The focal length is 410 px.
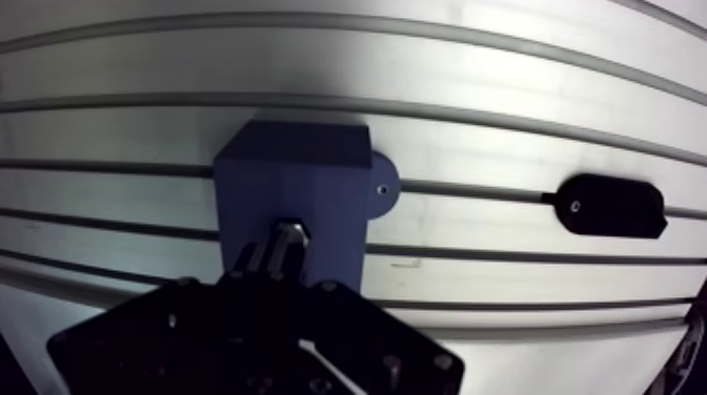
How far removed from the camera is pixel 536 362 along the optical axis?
32.4 cm

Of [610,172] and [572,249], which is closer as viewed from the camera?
[610,172]

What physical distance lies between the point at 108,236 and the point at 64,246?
59mm

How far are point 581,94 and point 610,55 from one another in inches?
1.42

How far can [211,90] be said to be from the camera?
9.09 inches

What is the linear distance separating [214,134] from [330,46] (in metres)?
0.092

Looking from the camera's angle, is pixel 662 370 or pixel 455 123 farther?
pixel 662 370

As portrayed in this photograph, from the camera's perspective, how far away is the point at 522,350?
316 millimetres

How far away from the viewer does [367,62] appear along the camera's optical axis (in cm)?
22.2

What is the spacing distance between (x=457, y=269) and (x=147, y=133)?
9.42 inches

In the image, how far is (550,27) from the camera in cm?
20.7

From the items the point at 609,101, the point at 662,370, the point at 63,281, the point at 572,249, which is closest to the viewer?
the point at 609,101

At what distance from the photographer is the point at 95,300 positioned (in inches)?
12.08

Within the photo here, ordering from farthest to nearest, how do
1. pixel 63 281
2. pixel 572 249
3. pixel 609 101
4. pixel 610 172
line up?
pixel 63 281, pixel 572 249, pixel 610 172, pixel 609 101

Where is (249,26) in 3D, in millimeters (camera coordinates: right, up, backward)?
(-58, 106, -214)

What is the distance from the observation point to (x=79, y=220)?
283 mm

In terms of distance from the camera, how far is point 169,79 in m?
0.227

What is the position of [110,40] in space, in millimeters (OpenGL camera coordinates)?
(-156, 110, -214)

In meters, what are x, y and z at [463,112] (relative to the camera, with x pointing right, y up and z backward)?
(0.071, 0.060, -0.241)

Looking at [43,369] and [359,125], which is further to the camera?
[43,369]

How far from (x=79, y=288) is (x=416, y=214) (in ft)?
1.015

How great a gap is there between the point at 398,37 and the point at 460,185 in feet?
0.351

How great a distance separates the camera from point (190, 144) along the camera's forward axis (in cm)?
24.8
